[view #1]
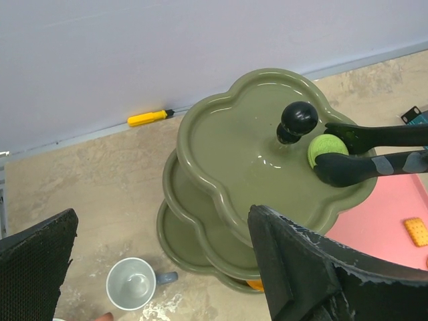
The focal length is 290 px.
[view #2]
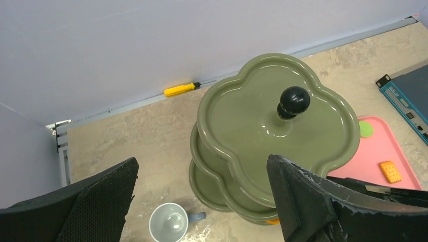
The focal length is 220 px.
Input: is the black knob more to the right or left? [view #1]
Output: right
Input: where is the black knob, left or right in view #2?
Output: right
